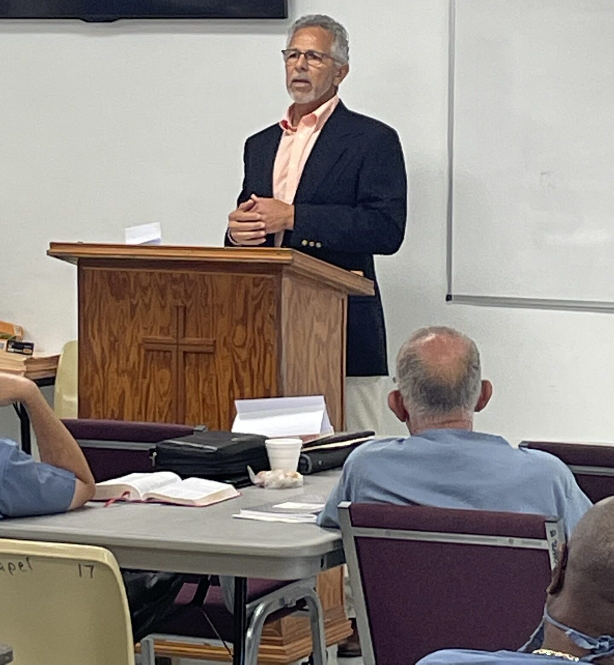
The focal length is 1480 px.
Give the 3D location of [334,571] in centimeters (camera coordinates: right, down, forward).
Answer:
(8, 74, 459)

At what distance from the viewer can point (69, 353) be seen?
6.39m

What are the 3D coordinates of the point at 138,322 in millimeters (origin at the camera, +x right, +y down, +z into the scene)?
(-513, -29, 4512)

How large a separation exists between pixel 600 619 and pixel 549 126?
15.1 ft

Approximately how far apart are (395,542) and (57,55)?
15.0 feet

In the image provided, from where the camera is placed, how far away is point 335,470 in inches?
152

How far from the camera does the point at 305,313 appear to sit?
4574mm

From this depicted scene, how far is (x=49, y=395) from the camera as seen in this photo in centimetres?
668

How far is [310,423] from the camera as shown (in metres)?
3.84

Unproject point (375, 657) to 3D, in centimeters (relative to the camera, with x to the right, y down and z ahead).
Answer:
(13, 62, 284)

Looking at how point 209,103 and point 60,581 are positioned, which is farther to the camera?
point 209,103

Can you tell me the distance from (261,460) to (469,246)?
273 centimetres

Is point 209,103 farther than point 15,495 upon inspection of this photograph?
Yes

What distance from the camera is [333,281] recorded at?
467 cm

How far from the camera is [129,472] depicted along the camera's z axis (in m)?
3.98

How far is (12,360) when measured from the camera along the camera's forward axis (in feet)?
21.0

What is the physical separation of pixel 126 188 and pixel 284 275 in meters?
2.48

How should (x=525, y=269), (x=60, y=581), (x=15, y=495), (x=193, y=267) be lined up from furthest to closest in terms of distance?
(x=525, y=269), (x=193, y=267), (x=15, y=495), (x=60, y=581)

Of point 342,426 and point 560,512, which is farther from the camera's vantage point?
point 342,426

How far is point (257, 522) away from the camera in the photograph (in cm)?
305

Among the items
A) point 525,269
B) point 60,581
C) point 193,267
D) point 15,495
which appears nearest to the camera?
point 60,581

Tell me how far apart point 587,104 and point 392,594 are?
3612mm

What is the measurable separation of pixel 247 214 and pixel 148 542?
2217mm
